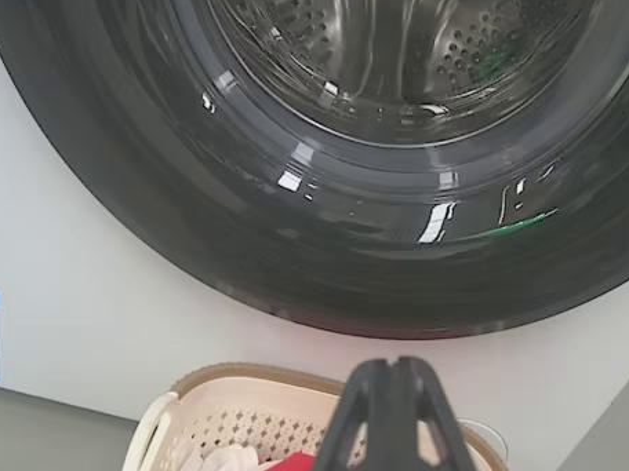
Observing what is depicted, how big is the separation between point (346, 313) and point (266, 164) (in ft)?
0.405

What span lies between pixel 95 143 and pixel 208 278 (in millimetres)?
120

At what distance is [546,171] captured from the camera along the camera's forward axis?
0.461 meters

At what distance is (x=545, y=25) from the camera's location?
454 millimetres

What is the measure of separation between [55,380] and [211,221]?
26.3cm

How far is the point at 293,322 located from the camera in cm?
56.4

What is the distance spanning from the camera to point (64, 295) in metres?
0.577

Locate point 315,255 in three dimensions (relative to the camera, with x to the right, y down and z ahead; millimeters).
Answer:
(2, 16, 490)

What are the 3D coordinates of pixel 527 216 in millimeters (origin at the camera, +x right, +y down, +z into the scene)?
(151, -13, 463)

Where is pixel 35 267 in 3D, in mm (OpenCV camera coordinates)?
(-221, 28, 565)

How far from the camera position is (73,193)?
20.68 inches

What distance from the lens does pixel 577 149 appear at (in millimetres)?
447

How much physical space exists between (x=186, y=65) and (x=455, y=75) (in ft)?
0.608

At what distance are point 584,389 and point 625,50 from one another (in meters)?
0.301

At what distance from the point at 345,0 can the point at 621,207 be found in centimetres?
23.6

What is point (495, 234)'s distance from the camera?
47.0 cm

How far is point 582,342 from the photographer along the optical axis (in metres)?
0.545

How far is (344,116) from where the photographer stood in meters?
0.511
